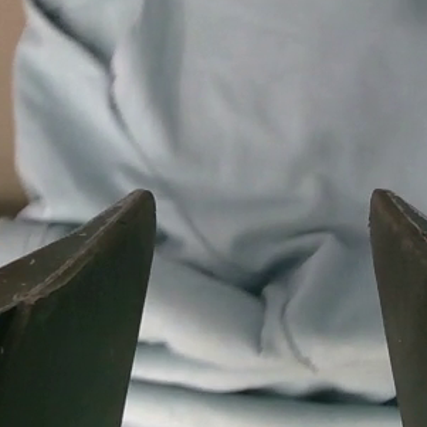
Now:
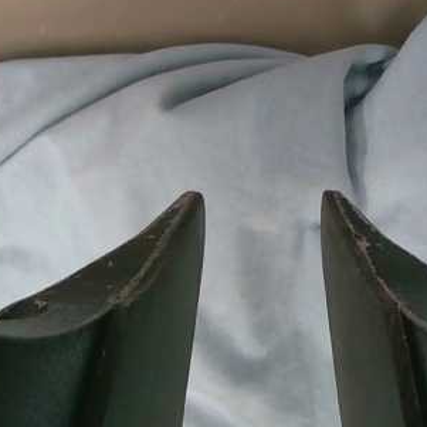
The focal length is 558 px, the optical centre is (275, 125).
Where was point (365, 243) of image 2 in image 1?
on the gripper
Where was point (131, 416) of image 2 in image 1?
on the gripper
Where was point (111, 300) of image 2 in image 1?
on the gripper
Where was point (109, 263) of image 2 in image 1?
on the gripper
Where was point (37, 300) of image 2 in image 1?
on the gripper
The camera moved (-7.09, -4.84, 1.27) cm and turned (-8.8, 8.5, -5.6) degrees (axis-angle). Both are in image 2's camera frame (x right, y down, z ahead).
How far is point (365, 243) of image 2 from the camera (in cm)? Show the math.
In image 1: it moves with the camera, so can't triangulate
Depth by eye ≈ 10.5 cm
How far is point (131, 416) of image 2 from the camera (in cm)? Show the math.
In image 1: it moves with the camera, so can't triangulate
Depth by eye ≈ 7.0 cm
